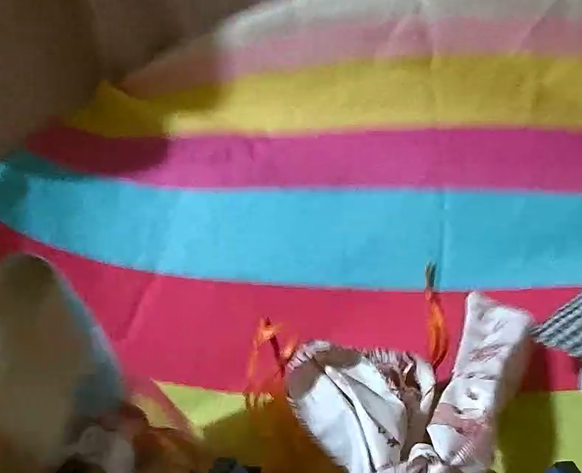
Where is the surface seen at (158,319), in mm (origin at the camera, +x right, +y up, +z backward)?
(-81, -46, -266)

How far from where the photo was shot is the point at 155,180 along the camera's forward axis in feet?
1.033

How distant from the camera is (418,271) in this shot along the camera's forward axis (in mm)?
242

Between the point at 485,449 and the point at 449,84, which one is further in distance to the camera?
the point at 449,84

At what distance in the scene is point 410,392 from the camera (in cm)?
14.0

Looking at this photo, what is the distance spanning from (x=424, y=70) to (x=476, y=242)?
0.110m

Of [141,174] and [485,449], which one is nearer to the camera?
[485,449]

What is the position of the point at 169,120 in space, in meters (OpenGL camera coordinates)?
(-0.092, 0.088, -0.324)

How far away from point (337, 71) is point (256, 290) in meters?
0.146

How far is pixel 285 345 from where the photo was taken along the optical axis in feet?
0.778

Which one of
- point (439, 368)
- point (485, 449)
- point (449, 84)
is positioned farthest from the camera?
point (449, 84)

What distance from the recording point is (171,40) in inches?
12.31

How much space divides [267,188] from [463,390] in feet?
0.627

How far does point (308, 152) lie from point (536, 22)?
0.162 m

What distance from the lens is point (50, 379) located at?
0.102m

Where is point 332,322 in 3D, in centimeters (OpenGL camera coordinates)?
(2.2, -4.6, -23.8)

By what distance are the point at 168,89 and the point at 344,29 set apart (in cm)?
13.7

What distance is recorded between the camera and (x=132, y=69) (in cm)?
33.1

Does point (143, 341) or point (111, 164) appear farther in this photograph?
point (111, 164)

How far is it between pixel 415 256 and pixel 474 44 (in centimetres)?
13.3

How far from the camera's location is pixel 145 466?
0.129m

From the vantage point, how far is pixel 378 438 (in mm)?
120

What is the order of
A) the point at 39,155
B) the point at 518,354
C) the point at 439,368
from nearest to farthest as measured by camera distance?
1. the point at 518,354
2. the point at 439,368
3. the point at 39,155
